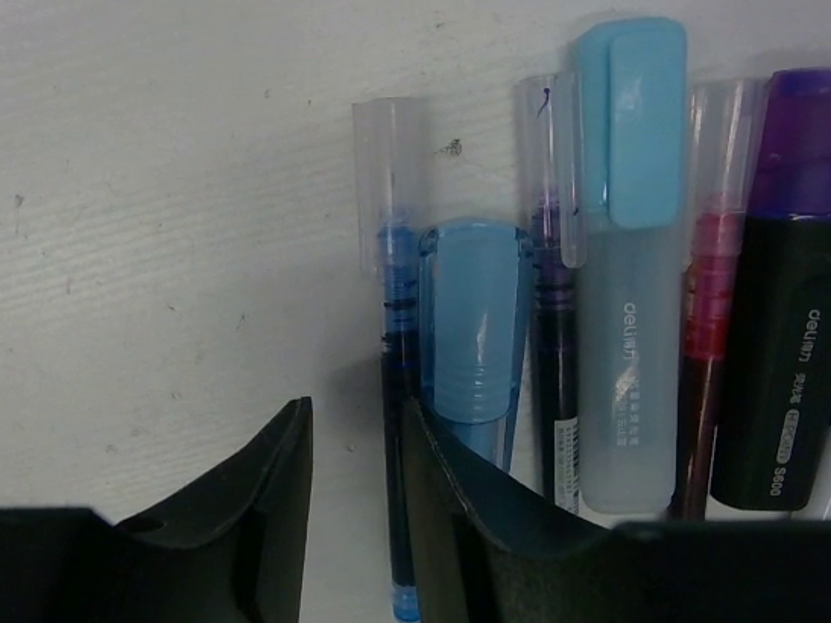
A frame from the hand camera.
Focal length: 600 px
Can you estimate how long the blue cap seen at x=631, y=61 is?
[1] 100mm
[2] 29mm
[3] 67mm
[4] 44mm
[4]

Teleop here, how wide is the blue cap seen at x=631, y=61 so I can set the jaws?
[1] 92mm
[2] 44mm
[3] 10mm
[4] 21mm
[4]

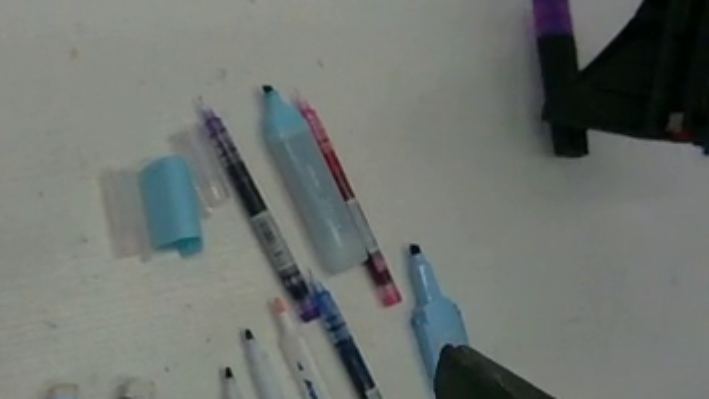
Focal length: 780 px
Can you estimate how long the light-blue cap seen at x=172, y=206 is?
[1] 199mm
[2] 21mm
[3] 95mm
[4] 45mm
[4]

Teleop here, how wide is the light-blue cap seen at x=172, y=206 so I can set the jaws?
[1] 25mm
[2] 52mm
[1]

